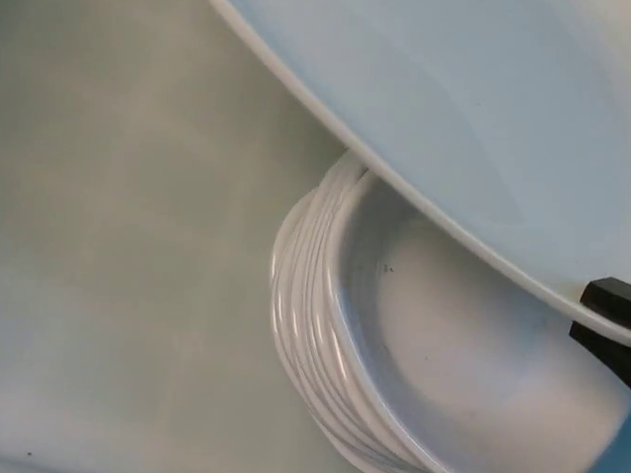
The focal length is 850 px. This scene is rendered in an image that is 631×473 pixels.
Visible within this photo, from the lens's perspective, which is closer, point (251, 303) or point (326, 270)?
point (326, 270)

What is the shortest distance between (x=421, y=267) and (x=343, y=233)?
46mm

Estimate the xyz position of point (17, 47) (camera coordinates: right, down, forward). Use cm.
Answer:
(-11.1, -7.1, 33.5)

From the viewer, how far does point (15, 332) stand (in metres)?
0.311

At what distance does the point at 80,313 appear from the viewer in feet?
1.052

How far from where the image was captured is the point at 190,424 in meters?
0.326

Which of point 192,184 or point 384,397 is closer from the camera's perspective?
point 384,397

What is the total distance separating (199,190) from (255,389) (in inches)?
3.24

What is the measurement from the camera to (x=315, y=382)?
28.1cm

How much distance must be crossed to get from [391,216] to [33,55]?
15.1 cm

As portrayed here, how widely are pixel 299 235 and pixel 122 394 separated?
8.9 centimetres

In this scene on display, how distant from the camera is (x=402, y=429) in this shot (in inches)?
10.30

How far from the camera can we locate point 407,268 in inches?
11.92

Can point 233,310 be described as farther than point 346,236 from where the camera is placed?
Yes

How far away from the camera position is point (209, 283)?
0.341 m

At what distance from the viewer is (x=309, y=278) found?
10.98 inches

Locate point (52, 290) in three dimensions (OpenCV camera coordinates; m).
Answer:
(-0.094, 0.020, 0.319)
